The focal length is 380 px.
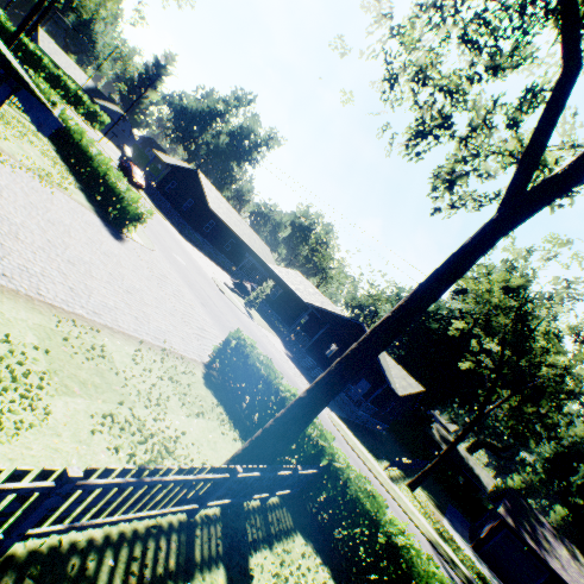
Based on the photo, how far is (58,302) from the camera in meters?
8.80

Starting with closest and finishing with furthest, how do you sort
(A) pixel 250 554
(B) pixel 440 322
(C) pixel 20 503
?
(C) pixel 20 503 → (A) pixel 250 554 → (B) pixel 440 322

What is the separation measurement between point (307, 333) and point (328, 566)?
1299 inches

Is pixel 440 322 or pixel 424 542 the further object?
pixel 440 322

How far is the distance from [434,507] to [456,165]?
30.9 m

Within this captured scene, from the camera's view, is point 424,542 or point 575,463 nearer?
point 424,542

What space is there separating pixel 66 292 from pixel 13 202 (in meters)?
4.34

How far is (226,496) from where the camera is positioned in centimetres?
744

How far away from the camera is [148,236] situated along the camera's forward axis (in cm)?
2448

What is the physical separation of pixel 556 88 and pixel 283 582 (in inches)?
466

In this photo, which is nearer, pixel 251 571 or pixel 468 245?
pixel 251 571

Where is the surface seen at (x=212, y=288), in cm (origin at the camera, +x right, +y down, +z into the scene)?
(-632, -24, 2931)

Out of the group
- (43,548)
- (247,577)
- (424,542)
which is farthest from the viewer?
(424,542)

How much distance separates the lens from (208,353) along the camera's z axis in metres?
15.3

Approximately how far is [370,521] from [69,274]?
1081cm

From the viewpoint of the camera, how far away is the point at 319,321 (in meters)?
42.4

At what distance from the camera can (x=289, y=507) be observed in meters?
10.3

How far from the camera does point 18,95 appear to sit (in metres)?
6.77

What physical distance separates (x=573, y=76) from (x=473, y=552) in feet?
108

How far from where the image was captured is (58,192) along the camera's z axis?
53.3 ft

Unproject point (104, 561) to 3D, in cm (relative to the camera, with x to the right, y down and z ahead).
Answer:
(-244, 350, 466)

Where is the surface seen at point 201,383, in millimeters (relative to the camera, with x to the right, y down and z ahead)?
(-2985, 3006, 12155)

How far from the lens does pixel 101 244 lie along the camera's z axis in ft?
50.1
